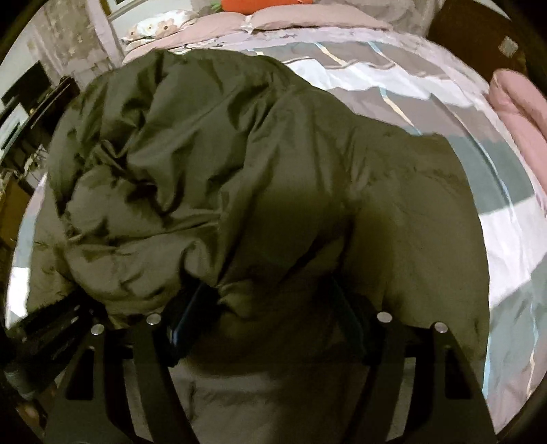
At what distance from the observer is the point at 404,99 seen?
30.1 centimetres

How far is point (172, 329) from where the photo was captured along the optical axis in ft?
0.22

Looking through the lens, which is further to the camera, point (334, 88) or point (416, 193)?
point (334, 88)

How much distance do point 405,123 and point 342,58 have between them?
0.978ft

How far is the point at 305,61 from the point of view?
1.251 feet

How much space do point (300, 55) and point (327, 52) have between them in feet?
0.29

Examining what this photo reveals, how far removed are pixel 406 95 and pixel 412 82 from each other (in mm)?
105

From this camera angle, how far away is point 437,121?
0.27 metres

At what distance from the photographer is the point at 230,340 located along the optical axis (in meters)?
0.10

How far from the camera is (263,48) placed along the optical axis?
1.542ft

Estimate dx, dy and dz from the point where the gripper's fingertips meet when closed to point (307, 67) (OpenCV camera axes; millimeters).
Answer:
(78, -380, 237)

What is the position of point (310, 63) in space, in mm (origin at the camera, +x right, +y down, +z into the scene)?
(89, -363, 374)

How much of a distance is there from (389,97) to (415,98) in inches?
3.03

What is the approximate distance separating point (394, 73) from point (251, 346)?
1.965 ft

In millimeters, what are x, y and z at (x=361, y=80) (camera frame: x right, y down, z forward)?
(188, -297, 336)

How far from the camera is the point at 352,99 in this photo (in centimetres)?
29.5

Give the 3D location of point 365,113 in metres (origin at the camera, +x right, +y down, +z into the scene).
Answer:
(0.149, -0.173, 0.276)

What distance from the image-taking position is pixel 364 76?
1.137 ft

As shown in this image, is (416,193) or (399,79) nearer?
(416,193)

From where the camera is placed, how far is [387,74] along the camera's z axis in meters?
0.35

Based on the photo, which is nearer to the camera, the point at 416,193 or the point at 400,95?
the point at 416,193

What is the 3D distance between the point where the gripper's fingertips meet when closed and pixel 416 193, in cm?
12.6

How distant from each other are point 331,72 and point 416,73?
0.944 feet
